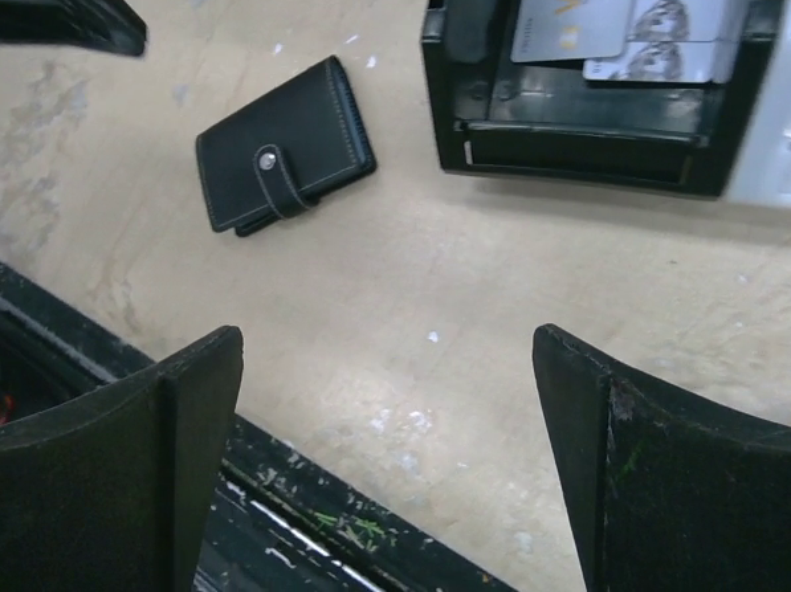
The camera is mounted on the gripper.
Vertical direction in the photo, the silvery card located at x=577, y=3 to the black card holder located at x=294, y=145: down.
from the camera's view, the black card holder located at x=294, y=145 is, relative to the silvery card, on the left.
